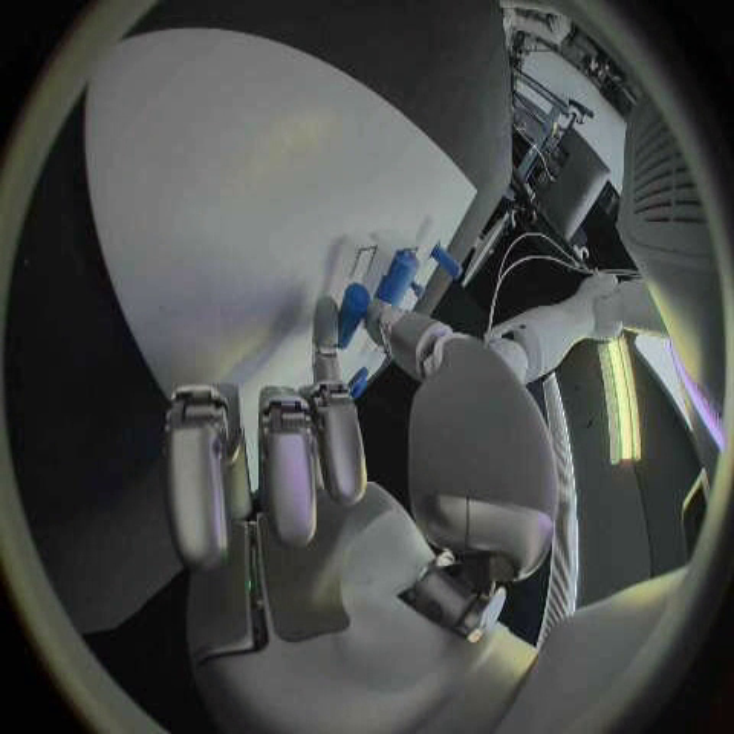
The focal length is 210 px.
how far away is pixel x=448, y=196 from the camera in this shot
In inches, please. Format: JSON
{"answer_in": 7}
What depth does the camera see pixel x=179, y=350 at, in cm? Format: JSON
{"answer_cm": 7}
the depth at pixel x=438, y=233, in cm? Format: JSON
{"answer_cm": 23}
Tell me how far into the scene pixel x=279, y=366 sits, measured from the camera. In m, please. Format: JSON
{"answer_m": 0.14}
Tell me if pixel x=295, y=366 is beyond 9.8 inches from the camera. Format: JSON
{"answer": false}
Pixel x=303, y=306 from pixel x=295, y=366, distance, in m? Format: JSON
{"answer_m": 0.05}
